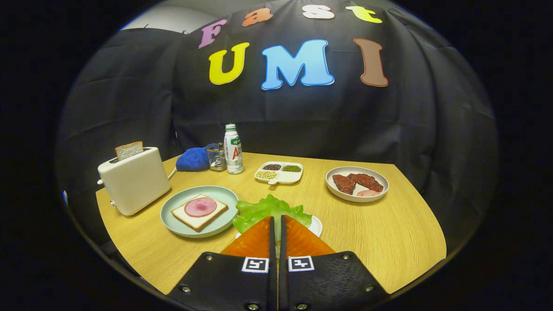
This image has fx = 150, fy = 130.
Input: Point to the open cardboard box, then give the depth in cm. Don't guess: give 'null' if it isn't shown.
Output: null
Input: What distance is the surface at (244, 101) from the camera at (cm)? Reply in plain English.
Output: Along the camera's viewing axis, the surface at (244, 101) is 74.3 cm out.
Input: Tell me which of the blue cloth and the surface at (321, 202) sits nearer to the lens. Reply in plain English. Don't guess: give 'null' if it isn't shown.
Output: Of the blue cloth and the surface at (321, 202), the one in front from the camera's view is the surface at (321, 202).
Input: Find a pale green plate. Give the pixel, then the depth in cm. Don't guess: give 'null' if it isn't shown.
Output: (170, 214), 27.5 cm
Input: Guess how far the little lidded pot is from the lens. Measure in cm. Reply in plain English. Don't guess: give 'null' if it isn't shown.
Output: null
